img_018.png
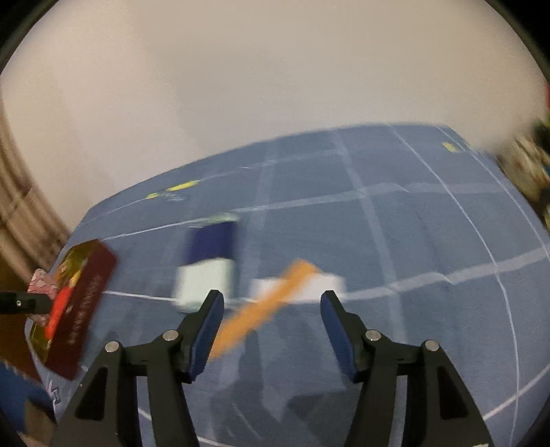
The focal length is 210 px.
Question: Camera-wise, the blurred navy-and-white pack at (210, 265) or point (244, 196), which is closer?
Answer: The blurred navy-and-white pack at (210, 265) is closest.

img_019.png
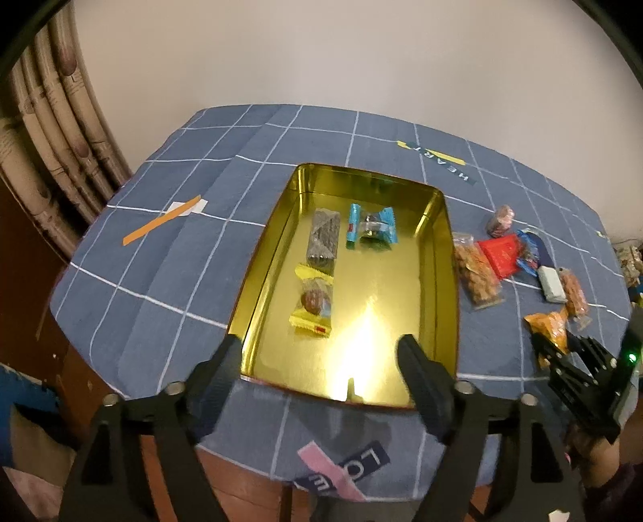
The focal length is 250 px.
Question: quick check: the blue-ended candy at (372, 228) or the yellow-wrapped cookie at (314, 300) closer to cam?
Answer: The yellow-wrapped cookie sits closer.

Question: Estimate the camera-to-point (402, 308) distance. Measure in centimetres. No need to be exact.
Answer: 23 centimetres, roughly.

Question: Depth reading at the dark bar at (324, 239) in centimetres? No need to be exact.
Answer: Roughly 23 centimetres from the viewpoint.

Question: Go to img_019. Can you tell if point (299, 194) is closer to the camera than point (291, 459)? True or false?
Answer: False.

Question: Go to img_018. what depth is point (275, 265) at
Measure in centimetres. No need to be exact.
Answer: The camera is 19 centimetres from point (275, 265).

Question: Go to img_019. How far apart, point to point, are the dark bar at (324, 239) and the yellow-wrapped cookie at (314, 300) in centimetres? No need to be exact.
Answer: It's about 6 centimetres.

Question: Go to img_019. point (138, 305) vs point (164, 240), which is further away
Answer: Looks like point (164, 240).

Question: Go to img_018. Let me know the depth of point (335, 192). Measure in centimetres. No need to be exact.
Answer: Looks like 24 centimetres.

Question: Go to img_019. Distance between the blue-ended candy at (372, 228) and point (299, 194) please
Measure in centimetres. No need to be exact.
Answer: I get 10 centimetres.

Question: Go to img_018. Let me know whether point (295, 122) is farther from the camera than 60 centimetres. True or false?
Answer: False.

